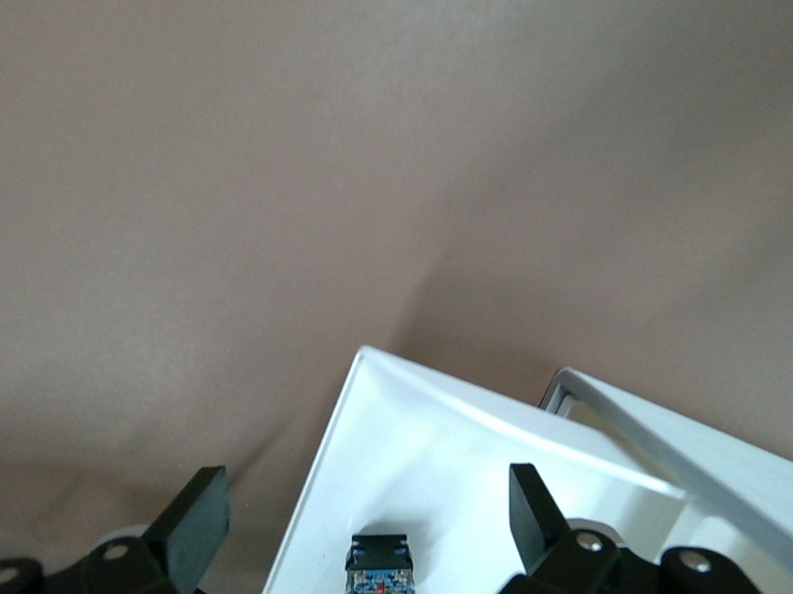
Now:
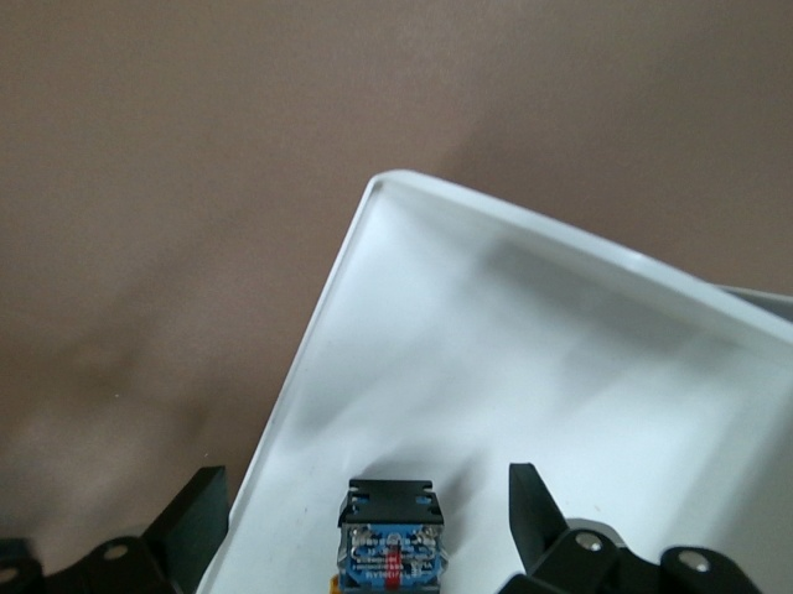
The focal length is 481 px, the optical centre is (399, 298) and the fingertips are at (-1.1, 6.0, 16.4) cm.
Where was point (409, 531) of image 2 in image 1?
[389, 573]
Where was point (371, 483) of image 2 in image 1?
[366, 538]
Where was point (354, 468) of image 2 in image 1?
[355, 527]
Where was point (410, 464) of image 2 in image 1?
[392, 524]
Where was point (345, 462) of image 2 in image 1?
[348, 524]
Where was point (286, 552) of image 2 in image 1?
[312, 584]
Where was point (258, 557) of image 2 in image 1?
[293, 588]
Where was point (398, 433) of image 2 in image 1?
[384, 504]
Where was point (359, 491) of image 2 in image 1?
[358, 545]
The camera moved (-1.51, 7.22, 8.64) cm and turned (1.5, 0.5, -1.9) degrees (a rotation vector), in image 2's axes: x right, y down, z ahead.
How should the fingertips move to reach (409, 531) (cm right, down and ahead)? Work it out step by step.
Match in image 1: (389, 573)
Lens distortion: small
Corrected for the turn = (389, 573) rotated by (-1.5, -0.5, 1.9) degrees = (375, 589)
Parallax in y = 589 − 531 = 58 px
Pixels from centre = 589 − 298 = 291 px
Depth = (focal length × move down − pixels from centre × move ahead) / parallax = (481 × 7.22 − 291 × 8.64) / 58 = (3472.82 − 2514.24) / 58 = 958.58 / 58 = 16.5 cm
Right of the camera = (x − centre x) × depth / focal length = (409 − 399) × 16.5 / 481 = 0.3 cm
Down from the camera = (y − centre y) × depth / focal length = (531 − 298) × 16.5 / 481 = 8.0 cm
Offset = (right, down, depth) − fingertips = (0.3, 8.0, 16.5) − (-1.1, 6.0, 16.4) = (1.4, 2.0, 0.1) cm
Between the fingers? no
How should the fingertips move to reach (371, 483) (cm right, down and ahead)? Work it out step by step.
Match in image 1: (366, 538)
Lens distortion: small
Corrected for the turn = (366, 538) rotated by (-1.5, -0.5, 1.9) degrees = (353, 553)
Parallax in y = 553 − 483 = 70 px
Pixels from centre = 553 − 298 = 255 px
Depth = (focal length × move down − pixels from centre × move ahead) / parallax = (481 × 7.22 − 255 × 8.64) / 70 = (3472.82 − 2203.2) / 70 = 1269.62 / 70 = 18.1 cm
Right of the camera = (x − centre x) × depth / focal length = (371 − 399) × 18.1 / 481 = -1.1 cm
Down from the camera = (y − centre y) × depth / focal length = (483 − 298) × 18.1 / 481 = 7.0 cm
Offset = (right, down, depth) − fingertips = (-1.1, 7.0, 18.1) − (-1.1, 6.0, 16.4) = (0.0, 1.0, 1.7) cm
Between the fingers? no
